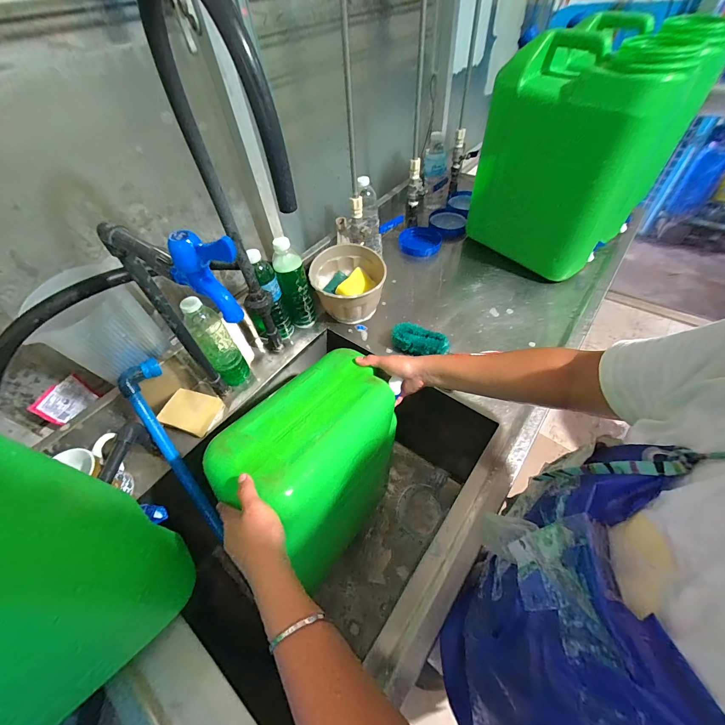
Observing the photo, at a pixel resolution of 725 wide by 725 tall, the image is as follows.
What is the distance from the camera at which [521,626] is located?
24.2 centimetres

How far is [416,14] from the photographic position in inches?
37.55

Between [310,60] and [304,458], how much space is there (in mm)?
1058

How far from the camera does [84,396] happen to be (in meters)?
0.62

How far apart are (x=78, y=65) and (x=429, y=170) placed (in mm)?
799

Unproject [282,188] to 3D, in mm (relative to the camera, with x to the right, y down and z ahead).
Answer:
(-80, -175, 323)

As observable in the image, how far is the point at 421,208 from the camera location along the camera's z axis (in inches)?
40.61

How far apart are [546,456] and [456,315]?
0.98 metres

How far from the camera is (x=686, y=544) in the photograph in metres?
0.19

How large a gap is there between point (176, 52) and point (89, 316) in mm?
449

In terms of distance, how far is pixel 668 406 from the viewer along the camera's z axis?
25.0 cm

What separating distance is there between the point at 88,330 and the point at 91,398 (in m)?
0.22

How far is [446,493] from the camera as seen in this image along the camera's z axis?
814 millimetres

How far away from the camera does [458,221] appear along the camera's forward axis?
1008 millimetres

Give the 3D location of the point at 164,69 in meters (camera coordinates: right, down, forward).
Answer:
(-0.214, -0.316, 0.348)

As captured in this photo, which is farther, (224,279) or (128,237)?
(224,279)

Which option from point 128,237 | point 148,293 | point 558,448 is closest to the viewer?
point 128,237

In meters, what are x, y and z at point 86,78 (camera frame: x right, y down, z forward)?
(-0.399, -0.410, 0.465)

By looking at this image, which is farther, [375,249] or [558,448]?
[558,448]

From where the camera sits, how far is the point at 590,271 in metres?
0.81

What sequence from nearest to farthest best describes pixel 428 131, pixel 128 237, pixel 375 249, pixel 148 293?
1. pixel 128 237
2. pixel 148 293
3. pixel 375 249
4. pixel 428 131

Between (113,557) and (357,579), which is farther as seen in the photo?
(357,579)

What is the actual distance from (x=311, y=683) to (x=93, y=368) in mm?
557
